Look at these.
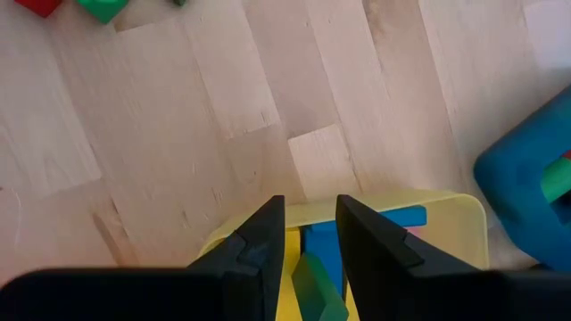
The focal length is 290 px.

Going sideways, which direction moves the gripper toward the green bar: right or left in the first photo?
Right
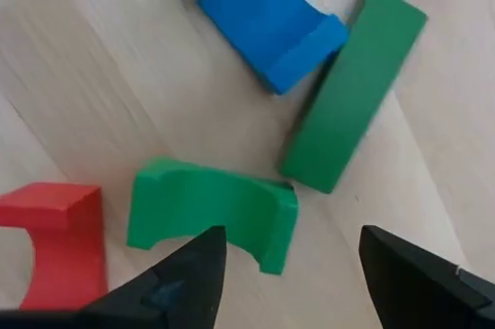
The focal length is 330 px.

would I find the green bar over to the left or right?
Right
